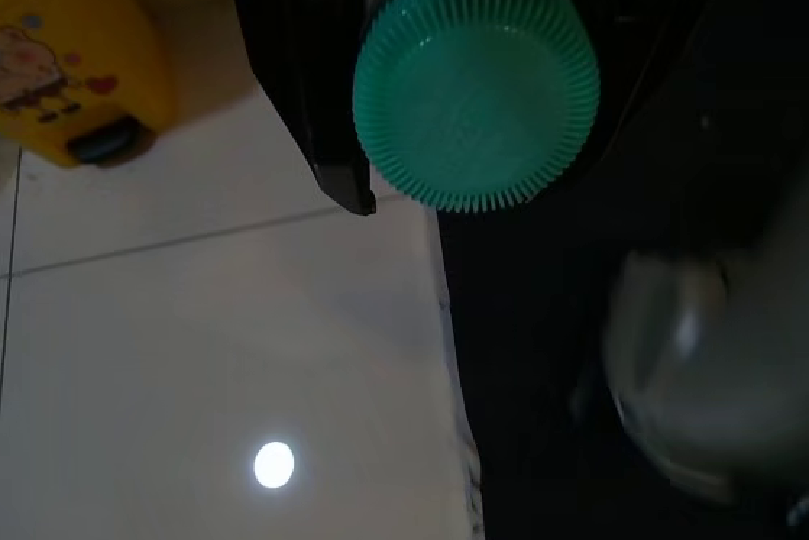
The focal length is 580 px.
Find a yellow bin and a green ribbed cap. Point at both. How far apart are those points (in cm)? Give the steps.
Yellow bin: pixel (31, 41), depth ≈ 48.0 cm
Green ribbed cap: pixel (478, 84), depth ≈ 6.6 cm
Offset in the image plane ≈ 36.2 cm
Depth offset = 48.0 - 6.6 = 41.4 cm
Straight-line distance = √(offset in the image plane² + depth offset²) = √(36.2² + 41.4²) = 55.0 cm
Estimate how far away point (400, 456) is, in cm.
50.7
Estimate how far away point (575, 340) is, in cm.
48.7
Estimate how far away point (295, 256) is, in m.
0.589
